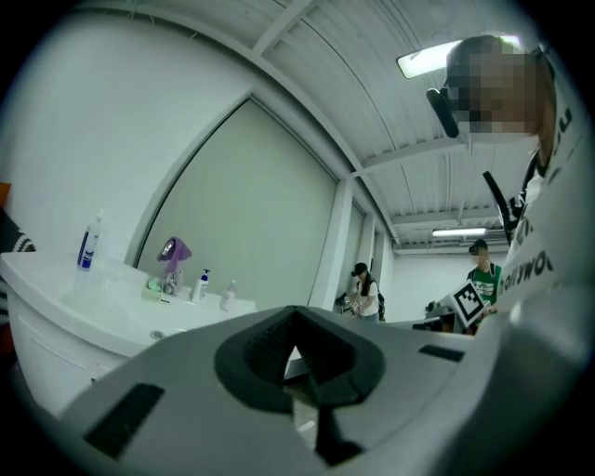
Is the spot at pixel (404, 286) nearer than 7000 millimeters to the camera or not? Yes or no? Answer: yes
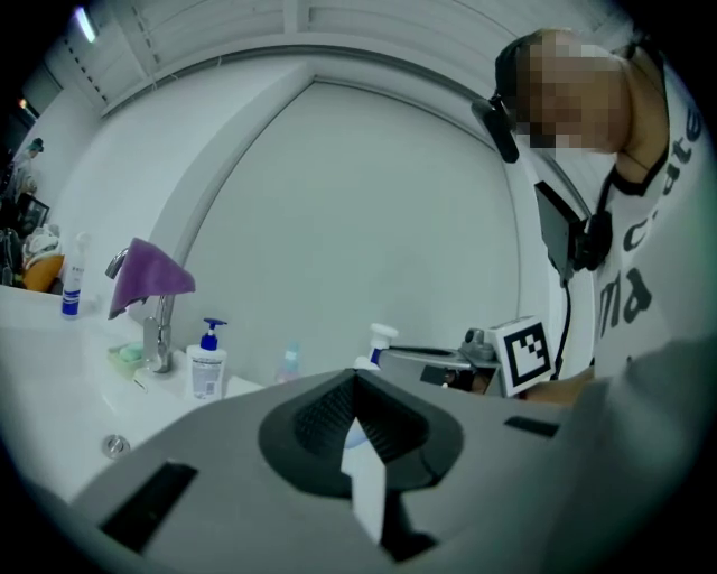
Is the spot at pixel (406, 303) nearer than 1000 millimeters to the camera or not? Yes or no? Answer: yes
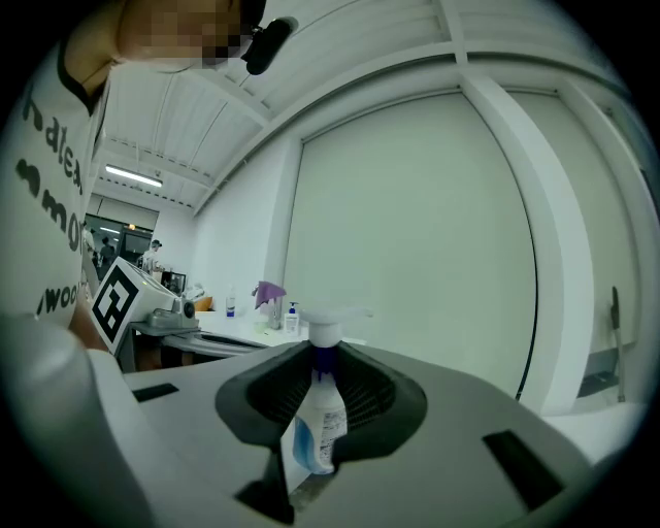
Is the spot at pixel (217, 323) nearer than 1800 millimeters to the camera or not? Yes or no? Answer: yes
